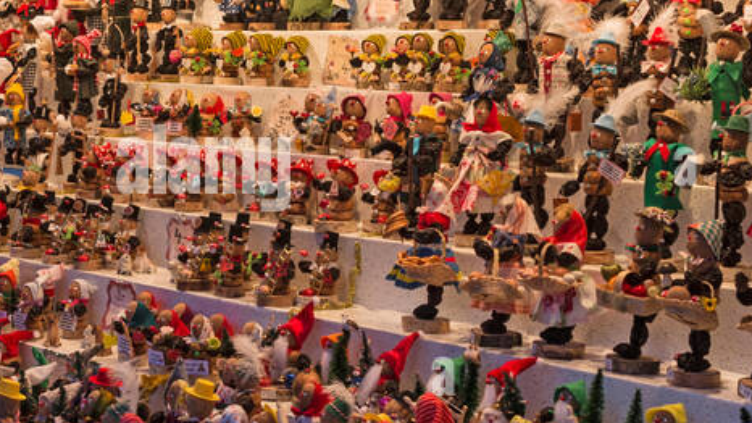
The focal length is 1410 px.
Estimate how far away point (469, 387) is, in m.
3.69
